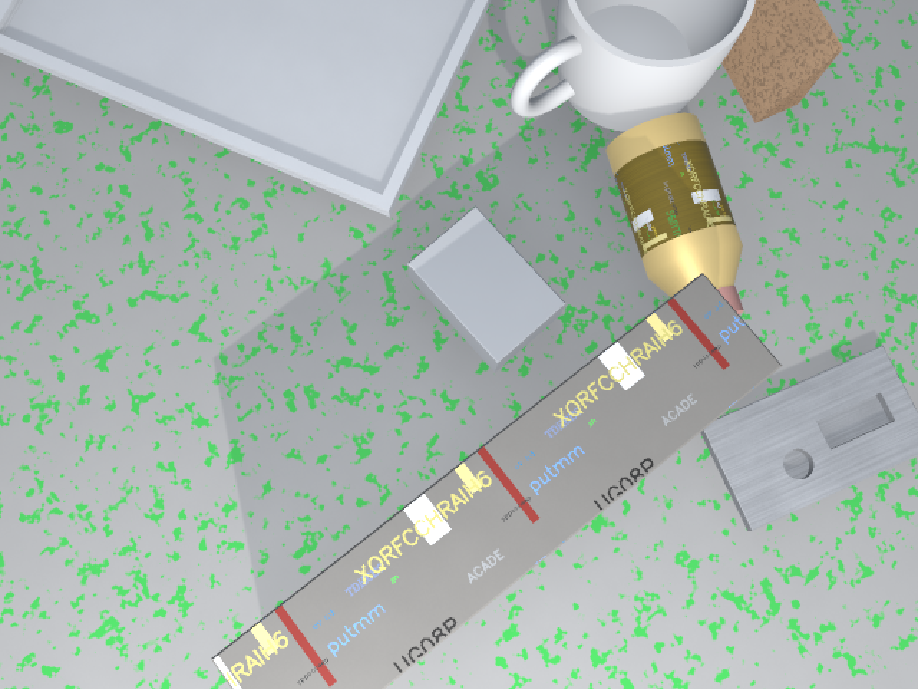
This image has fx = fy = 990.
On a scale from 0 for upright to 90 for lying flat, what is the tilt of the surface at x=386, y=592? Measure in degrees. 90 deg
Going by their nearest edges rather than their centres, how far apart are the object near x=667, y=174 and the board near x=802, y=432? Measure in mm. 45 mm
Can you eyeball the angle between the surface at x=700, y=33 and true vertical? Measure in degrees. 7 deg
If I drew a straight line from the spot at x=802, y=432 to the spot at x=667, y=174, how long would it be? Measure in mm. 150 mm
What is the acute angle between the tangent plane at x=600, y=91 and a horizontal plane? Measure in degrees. 86 deg
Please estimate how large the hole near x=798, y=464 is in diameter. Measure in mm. 16 mm
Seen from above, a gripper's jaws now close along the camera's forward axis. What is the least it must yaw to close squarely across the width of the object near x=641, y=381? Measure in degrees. 38 deg
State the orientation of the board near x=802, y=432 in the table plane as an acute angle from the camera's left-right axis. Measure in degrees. 24 deg
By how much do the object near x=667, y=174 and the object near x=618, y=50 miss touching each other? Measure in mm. 7 mm
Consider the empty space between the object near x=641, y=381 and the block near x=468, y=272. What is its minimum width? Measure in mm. 32 mm
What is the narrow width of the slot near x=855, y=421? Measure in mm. 16 mm
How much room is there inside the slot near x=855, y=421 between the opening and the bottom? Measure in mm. 6 mm
